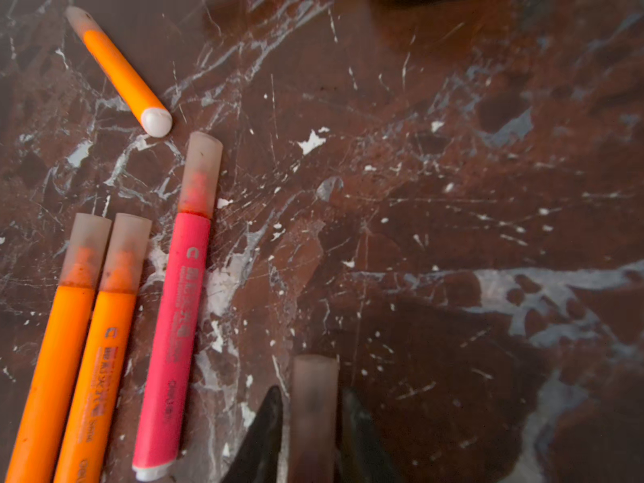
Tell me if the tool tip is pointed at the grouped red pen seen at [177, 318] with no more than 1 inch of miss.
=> No.
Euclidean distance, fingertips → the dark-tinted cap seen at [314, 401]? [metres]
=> Approximately 0.004 metres.
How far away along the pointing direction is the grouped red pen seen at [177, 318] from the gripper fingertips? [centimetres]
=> Approximately 2.7 centimetres.
